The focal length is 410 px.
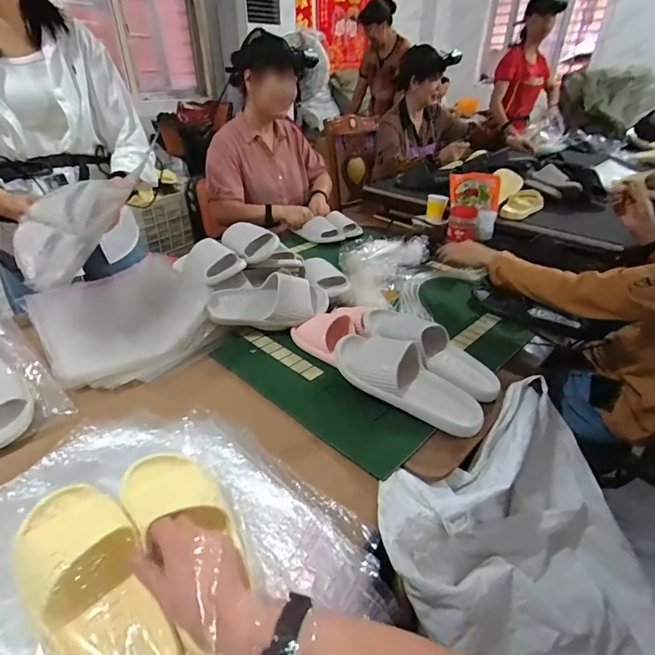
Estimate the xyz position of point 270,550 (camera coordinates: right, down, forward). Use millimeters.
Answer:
(-70, 273, 497)

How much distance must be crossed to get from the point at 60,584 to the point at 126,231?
1.060 meters

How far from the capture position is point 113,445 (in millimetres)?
634

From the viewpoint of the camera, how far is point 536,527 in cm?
75.5

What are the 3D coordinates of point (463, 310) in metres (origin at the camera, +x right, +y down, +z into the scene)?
(0.369, -0.046, 1.099)

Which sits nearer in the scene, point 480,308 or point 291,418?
point 291,418

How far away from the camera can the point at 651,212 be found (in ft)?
3.521

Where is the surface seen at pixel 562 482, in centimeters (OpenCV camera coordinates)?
(46.2, 30.4, 79.8)

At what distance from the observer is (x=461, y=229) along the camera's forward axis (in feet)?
4.792

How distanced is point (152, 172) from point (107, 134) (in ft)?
0.481

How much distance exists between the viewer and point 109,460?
608mm

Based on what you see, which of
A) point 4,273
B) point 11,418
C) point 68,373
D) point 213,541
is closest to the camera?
point 213,541

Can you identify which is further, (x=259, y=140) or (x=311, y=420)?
(x=259, y=140)

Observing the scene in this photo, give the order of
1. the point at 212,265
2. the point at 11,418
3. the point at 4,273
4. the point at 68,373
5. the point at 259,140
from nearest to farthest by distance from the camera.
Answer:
the point at 11,418
the point at 68,373
the point at 212,265
the point at 4,273
the point at 259,140

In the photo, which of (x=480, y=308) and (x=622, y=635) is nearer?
(x=622, y=635)

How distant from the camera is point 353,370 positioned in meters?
0.743

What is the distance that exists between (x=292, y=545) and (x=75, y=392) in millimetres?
498

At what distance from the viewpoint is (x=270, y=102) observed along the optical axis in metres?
1.518

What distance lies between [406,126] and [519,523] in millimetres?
2104

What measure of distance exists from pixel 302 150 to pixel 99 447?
59.99 inches

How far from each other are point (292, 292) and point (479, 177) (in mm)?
874

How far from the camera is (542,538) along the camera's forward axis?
75.1 cm

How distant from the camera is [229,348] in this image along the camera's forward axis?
900mm
